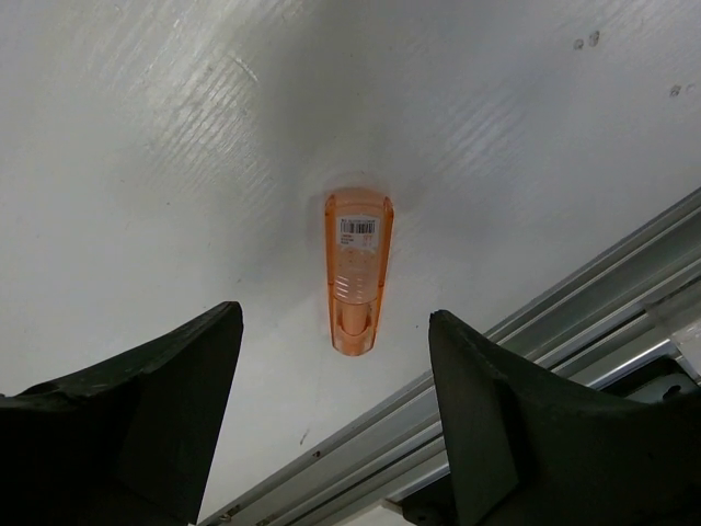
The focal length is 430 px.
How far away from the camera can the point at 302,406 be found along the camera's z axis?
0.804 feet

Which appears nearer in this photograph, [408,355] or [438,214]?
[438,214]

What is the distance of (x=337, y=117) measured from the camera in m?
0.156

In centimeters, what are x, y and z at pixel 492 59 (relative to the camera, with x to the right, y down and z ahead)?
(4.9, -7.1, 14.7)

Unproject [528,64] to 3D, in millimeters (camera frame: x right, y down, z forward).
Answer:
(62, -70, 148)

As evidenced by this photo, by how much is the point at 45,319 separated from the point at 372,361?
16.2 centimetres

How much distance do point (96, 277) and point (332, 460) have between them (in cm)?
20.1

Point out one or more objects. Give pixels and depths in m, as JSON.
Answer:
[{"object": "metal rail", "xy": [579, 317], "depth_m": 0.228}]

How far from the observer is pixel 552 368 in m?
0.248

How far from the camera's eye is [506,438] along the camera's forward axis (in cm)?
7.3

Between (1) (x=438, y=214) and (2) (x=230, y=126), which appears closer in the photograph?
(2) (x=230, y=126)

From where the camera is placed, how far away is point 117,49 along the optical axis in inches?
5.59

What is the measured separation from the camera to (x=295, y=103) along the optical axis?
153mm

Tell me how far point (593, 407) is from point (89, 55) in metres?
0.173

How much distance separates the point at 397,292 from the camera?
0.660 feet

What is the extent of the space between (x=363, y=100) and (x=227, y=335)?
0.307 ft

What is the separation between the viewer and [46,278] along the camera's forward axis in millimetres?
192
